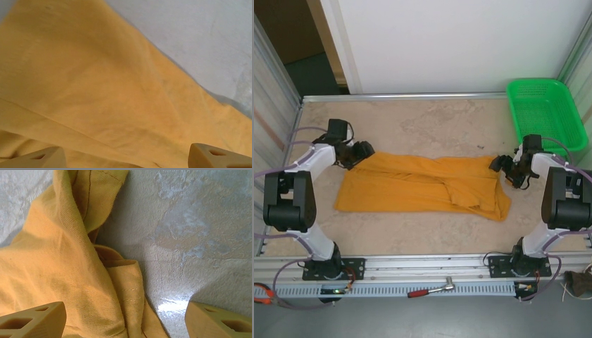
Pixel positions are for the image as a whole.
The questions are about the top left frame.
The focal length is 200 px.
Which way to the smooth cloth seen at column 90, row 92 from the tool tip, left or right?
Left for the smooth cloth seen at column 90, row 92.
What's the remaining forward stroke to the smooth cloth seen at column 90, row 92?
Approximately 1.9 in.
